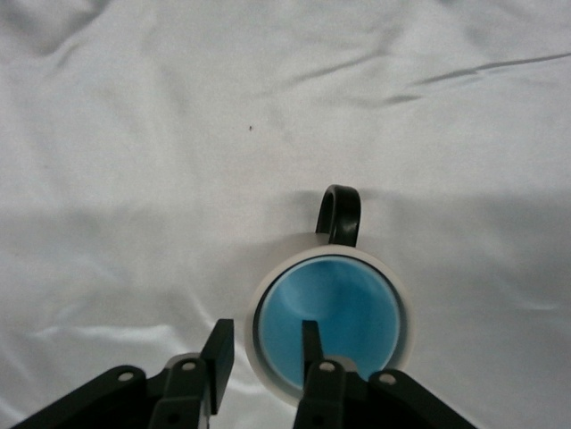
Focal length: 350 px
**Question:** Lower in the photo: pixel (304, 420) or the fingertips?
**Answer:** pixel (304, 420)

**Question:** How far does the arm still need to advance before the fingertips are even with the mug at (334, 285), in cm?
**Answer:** 9.0cm

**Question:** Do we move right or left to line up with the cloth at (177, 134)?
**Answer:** left

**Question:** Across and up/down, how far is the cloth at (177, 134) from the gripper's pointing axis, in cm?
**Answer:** left by 7.2cm; up by 11.6cm

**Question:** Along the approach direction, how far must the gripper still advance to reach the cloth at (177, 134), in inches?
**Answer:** 4.0in

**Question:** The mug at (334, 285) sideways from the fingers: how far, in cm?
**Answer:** right by 4.4cm

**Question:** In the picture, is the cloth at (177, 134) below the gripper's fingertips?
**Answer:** no

